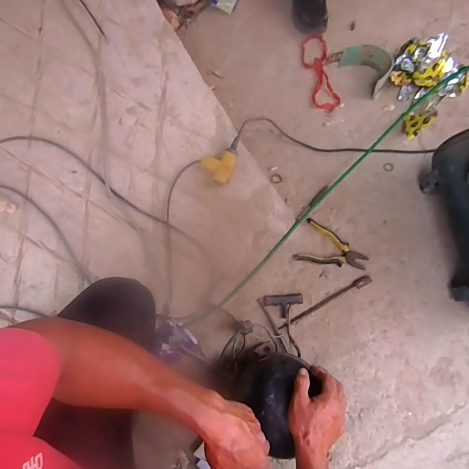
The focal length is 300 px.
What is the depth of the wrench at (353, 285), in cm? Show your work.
Edge pixels: (289, 320), (370, 277)
Actual size parallel to the image plane: about 23.4 cm
Size in pixels = sqrt((370 - 289)^2 + (320 - 277)^2) = 92 px
Depth = focal length * actual size / size in pixels = 300 * 23.4 / 92 = 76.3 cm
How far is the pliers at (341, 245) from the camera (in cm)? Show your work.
Edge pixels: (307, 219), (365, 269)
Actual size parallel to the image plane: about 20.4 cm
Size in pixels = sqrt((365 - 307)^2 + (269 - 219)^2) = 77 px
Depth = focal length * actual size / size in pixels = 300 * 20.4 / 77 = 79.5 cm
